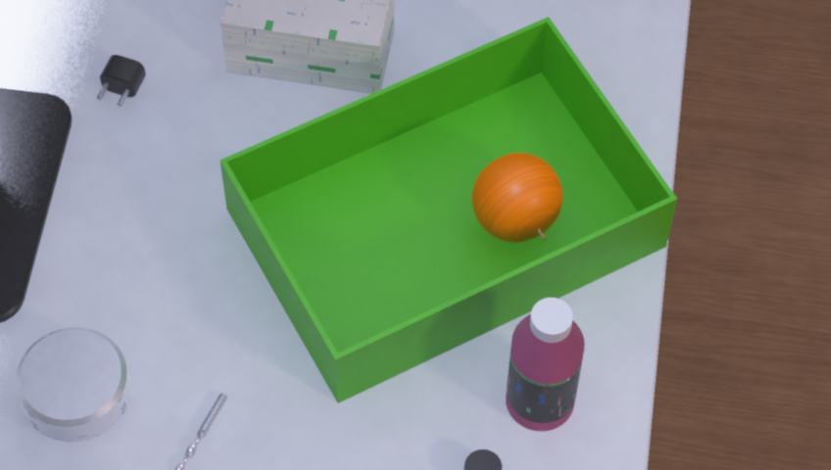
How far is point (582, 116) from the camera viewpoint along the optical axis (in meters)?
1.661

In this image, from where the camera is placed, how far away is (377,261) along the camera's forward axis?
1611 millimetres

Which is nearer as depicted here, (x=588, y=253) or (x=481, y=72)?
(x=588, y=253)

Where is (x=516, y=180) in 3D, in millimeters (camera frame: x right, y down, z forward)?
(80, -43, 1566)

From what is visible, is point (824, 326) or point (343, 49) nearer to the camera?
point (343, 49)

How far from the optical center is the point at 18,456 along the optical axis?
60.04 inches

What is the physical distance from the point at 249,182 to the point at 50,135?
181 millimetres

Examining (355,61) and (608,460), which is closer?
(608,460)

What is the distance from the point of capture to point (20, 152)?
1.654 metres

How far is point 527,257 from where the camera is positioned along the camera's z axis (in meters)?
1.615

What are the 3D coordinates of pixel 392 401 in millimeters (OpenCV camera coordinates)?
(-18, 130, 1551)

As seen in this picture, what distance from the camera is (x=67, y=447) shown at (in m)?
1.529

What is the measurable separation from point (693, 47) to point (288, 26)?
1071mm

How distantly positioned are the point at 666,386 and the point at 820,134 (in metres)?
0.418

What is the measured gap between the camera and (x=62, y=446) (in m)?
1.530

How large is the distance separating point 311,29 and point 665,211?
32.9cm

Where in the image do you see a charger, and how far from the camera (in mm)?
(122,77), 1674 mm

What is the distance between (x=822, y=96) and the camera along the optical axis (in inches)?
101.13
